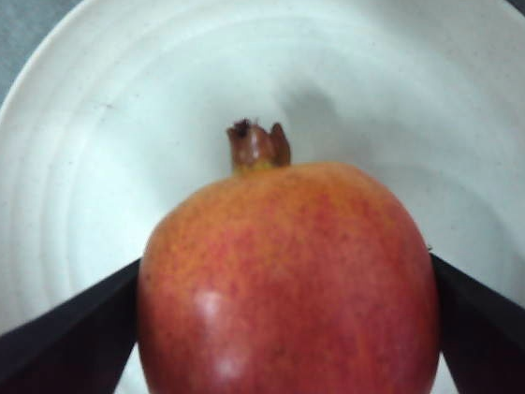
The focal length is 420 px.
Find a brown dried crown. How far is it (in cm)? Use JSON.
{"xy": [257, 144], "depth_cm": 10.4}
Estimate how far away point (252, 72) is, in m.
0.14
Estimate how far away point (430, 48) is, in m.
0.13
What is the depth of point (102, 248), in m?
0.16
